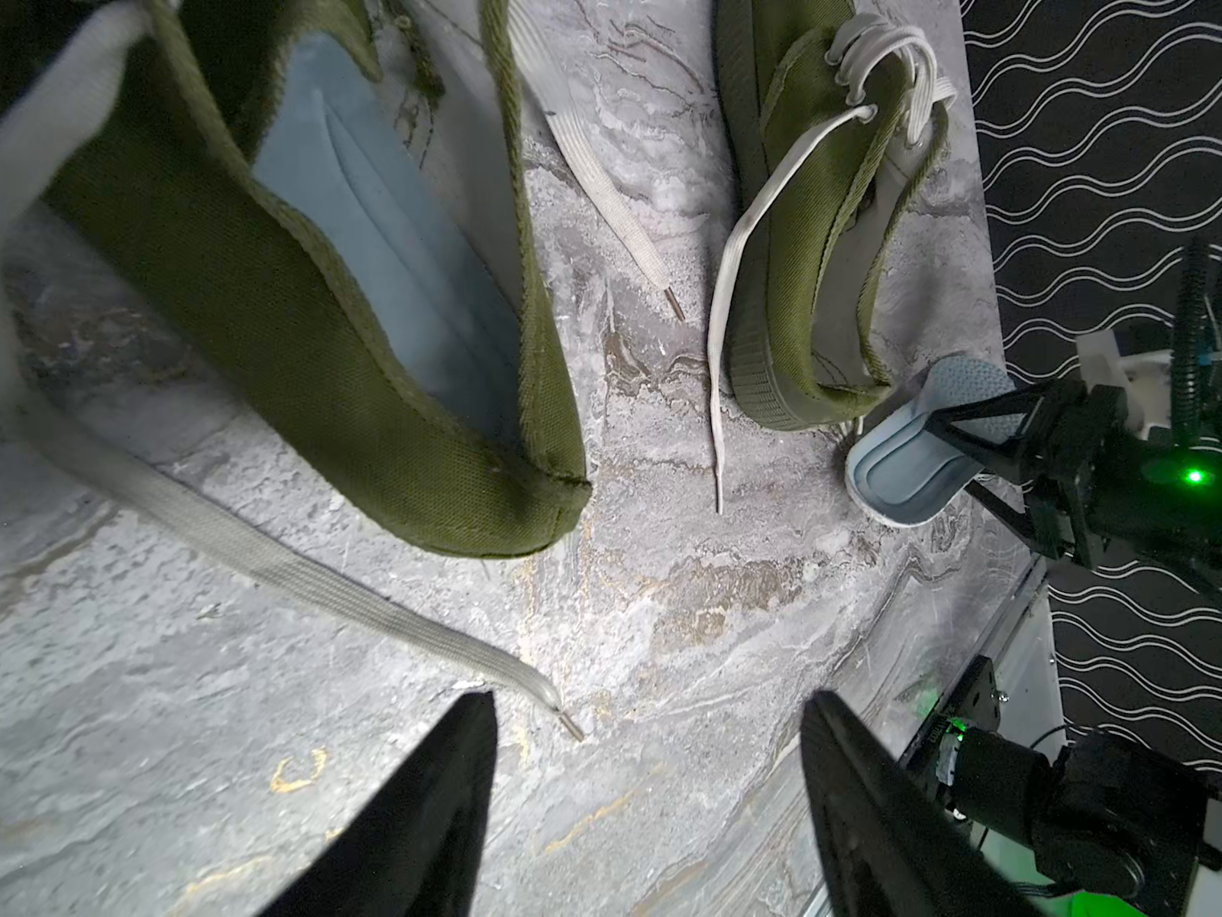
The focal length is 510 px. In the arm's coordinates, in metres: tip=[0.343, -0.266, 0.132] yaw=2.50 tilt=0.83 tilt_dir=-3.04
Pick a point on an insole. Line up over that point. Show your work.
Insole: pixel (906, 468)
Going straight down, the gripper lands at: (447, 598)
Offset right in the image ~ 0.290 m
Offset up in the image ~ 0.042 m
Image right, in the arm's axes = (cos(yaw), sin(yaw)) = (cos(2.50), sin(2.50)) = (-0.801, 0.598)
Image up, in the arm's axes = (-sin(yaw), cos(yaw)) = (-0.598, -0.801)
Move = offset right * image right + offset up * image up = 0.290 * (-0.801, 0.598) + 0.042 * (-0.598, -0.801) = (-0.257, 0.140) m
Goal = tip + move = (0.343, -0.266) + (-0.257, 0.140) = (0.086, -0.126) m
Distance to move = sqrt((-0.257)**2 + 0.140**2) = 0.293 m
Already lined up (within 0.02 m)? 0.293 >= 0.02, so no
